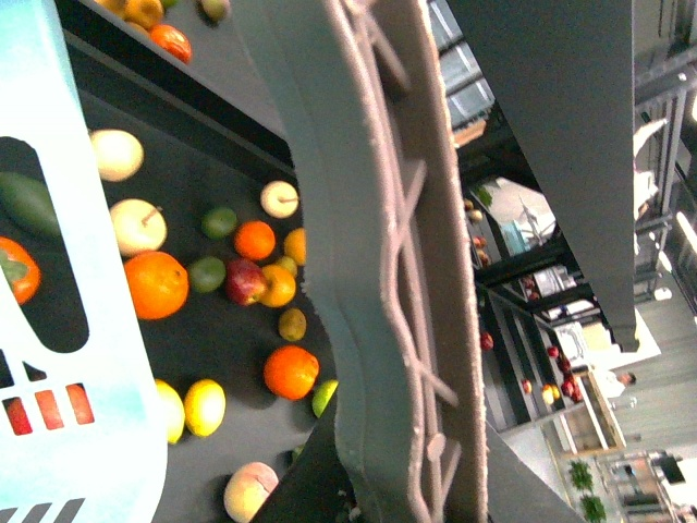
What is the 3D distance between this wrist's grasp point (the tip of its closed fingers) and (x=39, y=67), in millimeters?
191

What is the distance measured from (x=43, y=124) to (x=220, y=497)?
1.928 feet

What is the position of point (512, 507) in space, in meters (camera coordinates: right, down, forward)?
(0.023, 0.034, 0.061)

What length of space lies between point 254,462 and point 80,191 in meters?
0.612

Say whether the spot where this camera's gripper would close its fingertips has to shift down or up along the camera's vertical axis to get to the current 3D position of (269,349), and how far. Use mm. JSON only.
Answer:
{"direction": "down", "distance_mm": 135}

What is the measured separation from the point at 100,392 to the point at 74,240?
0.247 ft

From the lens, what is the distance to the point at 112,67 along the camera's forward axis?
0.661m

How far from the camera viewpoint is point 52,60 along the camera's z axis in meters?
0.181

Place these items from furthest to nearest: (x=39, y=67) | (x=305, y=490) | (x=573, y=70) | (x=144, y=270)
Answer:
(x=144, y=270) > (x=573, y=70) > (x=39, y=67) > (x=305, y=490)

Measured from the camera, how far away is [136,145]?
64.4 centimetres

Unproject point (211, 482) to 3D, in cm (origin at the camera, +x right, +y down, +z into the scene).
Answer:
(-19.4, 30.8, 61.5)

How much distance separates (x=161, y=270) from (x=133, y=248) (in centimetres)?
6.1

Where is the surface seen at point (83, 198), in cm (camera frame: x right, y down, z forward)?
(-11.6, -3.0, 18.9)

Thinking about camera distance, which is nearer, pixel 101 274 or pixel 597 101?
pixel 101 274

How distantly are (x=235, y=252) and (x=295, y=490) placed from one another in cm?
80.5

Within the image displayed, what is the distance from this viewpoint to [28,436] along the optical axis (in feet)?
0.734

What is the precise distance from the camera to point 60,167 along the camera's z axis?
185 mm

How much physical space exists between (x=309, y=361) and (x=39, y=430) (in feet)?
1.847

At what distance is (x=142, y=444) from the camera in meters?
0.212

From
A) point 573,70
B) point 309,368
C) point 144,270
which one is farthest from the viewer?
point 309,368

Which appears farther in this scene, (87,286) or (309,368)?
(309,368)

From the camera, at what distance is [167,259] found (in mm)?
602

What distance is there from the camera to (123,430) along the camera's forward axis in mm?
213

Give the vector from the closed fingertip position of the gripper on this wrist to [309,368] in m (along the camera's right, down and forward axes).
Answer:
(-0.075, 0.159, 0.663)

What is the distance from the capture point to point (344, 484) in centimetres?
6.3

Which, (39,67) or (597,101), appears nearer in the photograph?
(39,67)

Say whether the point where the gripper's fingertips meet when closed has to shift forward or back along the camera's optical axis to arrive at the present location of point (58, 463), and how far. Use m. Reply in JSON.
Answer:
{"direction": "forward", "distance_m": 0.114}
